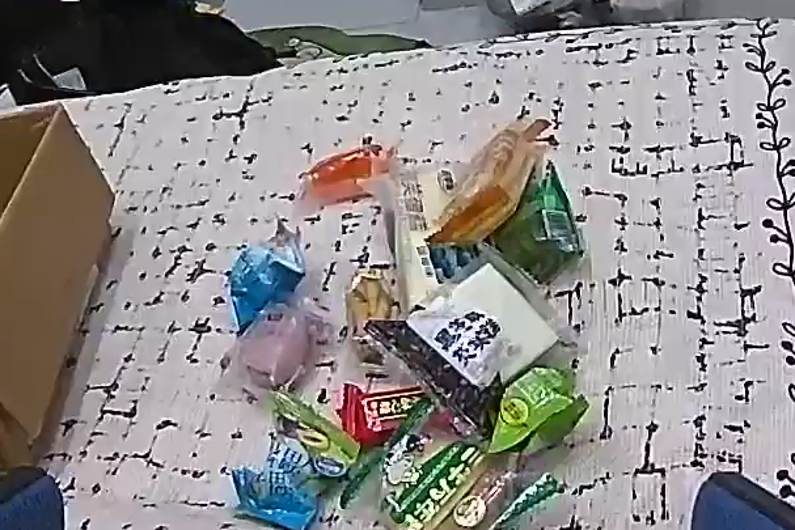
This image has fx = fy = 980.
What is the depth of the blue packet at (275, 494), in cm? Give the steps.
Real span: about 3.5 cm
Edge pixels: (268, 451), (281, 529)
Span in pixels = sqrt((281 - 268)^2 + (529 - 451)^2) = 79 px
Depth = focal length * real span / span in pixels = 980 * 3.5 / 79 = 43.4 cm
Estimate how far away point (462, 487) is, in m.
0.391
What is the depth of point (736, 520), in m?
0.109
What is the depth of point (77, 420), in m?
0.496
